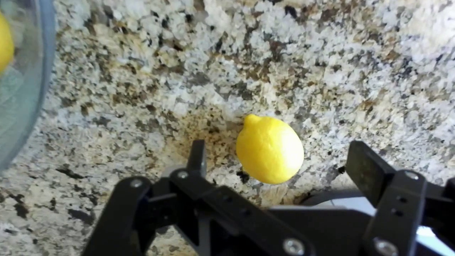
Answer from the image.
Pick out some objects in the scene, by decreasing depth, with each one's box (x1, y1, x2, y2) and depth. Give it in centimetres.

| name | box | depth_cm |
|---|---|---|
| yellow lemon | [236, 114, 304, 184] | 21.8 |
| clear glass bowl | [0, 0, 55, 171] | 20.8 |
| yellow lemon | [0, 12, 14, 74] | 16.5 |

